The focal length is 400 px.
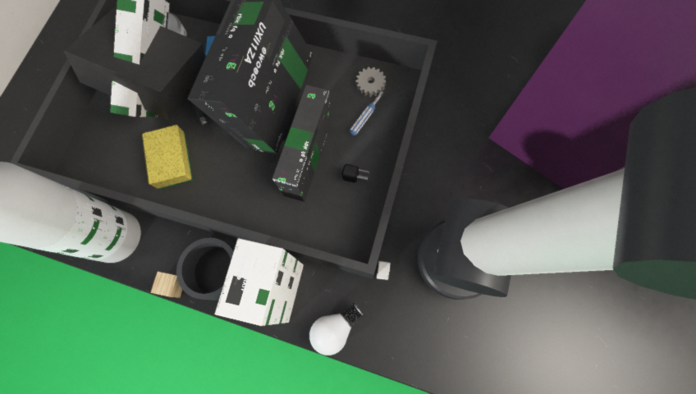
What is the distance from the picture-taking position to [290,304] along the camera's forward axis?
0.610 meters

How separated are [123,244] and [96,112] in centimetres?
27.5

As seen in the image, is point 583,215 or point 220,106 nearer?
point 583,215

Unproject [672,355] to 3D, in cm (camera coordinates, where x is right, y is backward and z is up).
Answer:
(47.7, -59.0, -23.4)

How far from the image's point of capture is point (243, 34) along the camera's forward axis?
1.880 ft

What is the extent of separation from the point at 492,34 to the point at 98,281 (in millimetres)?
1486

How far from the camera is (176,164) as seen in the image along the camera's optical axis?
2.182 ft

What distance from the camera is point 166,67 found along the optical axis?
25.01 inches

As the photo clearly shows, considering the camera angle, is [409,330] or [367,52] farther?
[367,52]

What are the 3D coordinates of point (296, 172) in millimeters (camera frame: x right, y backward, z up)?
(-76, -591, 36)

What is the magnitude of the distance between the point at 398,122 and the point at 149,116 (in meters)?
0.431

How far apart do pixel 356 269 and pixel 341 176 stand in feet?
0.594

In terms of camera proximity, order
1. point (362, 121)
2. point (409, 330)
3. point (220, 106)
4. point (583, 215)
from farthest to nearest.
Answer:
point (362, 121)
point (409, 330)
point (220, 106)
point (583, 215)

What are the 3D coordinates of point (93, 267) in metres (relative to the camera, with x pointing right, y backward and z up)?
(-0.420, -0.660, -0.116)

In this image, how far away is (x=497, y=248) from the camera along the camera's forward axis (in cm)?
40.7

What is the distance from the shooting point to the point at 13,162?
0.635m

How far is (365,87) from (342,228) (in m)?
0.258

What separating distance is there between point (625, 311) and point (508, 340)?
0.185 m

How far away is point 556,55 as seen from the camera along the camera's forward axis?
1.525 feet

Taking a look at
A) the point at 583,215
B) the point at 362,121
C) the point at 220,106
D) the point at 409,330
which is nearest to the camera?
the point at 583,215

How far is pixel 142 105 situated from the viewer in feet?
2.163

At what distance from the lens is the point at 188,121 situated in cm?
72.5

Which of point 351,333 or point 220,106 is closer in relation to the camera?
point 220,106
